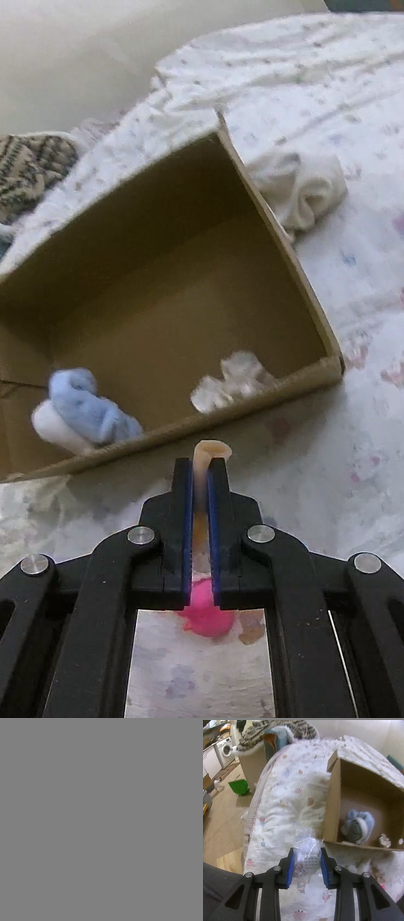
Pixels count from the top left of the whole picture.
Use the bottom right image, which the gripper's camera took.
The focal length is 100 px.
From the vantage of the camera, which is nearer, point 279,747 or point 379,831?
point 379,831

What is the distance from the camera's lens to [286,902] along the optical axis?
0.14m

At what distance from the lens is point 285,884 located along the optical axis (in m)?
0.06

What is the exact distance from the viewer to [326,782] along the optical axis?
1.100 ft

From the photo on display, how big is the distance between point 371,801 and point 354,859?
0.20 meters

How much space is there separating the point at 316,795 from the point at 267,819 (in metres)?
0.16

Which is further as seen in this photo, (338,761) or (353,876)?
(338,761)

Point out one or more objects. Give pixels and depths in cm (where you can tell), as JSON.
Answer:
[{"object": "clear plastic bag", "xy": [306, 851]}, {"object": "bed", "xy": [285, 794], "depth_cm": 26.8}, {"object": "cardboard box", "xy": [333, 806], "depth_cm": 17.3}, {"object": "blue plush", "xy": [358, 826], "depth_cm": 16.2}]

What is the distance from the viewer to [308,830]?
4.61 inches

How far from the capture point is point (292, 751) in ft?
1.20

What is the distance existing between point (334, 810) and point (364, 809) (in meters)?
0.16

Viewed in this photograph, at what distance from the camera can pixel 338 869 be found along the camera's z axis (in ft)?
0.24

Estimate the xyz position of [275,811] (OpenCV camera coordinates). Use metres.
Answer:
(-0.076, -0.024, 0.245)

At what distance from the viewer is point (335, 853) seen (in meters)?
0.20

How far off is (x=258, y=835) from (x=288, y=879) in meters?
0.17

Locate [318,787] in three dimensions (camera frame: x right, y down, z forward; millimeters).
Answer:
(51, -116, 312)

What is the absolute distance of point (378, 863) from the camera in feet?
0.62

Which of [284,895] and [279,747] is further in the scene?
[279,747]
